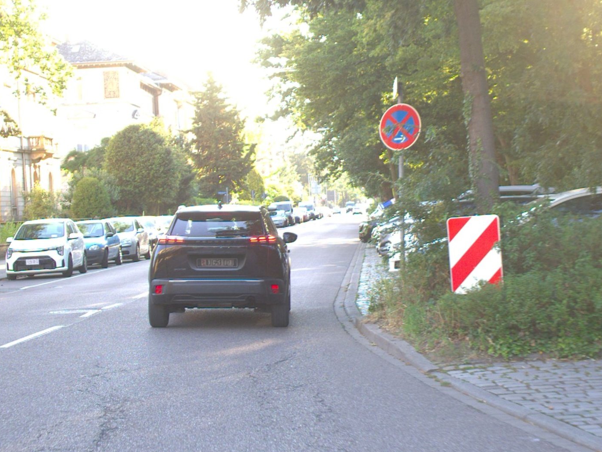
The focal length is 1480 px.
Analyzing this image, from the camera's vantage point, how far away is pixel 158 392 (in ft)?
40.9

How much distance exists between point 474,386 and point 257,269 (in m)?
5.37

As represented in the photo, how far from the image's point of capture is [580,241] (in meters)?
14.7

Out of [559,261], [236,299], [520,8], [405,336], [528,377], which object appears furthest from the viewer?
[520,8]

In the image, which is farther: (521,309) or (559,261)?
(559,261)

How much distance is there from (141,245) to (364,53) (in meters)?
16.8

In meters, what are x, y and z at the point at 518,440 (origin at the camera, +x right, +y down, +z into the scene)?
(1.45, 1.42, 9.86)

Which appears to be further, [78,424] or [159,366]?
[159,366]

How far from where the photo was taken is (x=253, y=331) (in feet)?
60.4

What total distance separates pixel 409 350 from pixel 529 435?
4.82 meters

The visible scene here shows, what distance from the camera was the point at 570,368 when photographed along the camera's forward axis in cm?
1374

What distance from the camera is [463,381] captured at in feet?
43.7

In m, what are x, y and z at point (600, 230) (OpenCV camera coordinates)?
(3.02, 0.05, 14.99)

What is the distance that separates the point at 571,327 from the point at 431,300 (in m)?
2.35

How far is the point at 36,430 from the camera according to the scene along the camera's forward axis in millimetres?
10212

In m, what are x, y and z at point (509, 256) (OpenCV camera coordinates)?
(2.06, 0.30, 14.62)

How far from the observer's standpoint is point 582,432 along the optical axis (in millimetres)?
10080

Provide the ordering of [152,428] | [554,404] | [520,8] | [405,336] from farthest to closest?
[520,8] > [405,336] > [554,404] > [152,428]

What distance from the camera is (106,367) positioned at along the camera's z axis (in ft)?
47.1

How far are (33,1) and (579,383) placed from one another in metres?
42.0

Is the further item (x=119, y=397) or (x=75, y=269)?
(x=75, y=269)

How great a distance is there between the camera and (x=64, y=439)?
9930 millimetres

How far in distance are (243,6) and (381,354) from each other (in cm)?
517
